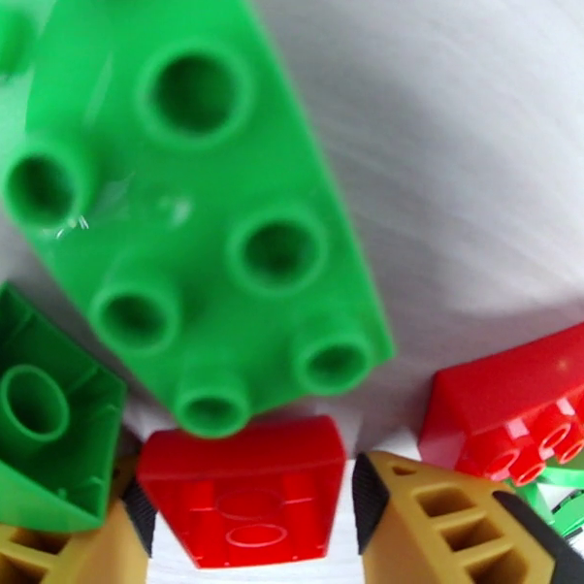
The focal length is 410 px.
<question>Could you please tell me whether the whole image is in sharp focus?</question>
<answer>No, parts of it are soft and blurry, especially towards the top left.</answer>
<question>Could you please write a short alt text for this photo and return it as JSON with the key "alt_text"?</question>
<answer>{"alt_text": "Close-up of green and red toy building bricks on a pale surface, with yellow and black gripper fingers at the bottom edge"}</answer>
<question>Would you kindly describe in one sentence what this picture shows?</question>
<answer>The picture shows a close view of several green and red plastic toy bricks on a whitish surface, with a red one between the two yellow and black fingers of a gripper.</answer>
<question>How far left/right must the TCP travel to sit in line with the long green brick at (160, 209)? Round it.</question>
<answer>1 cm left</answer>
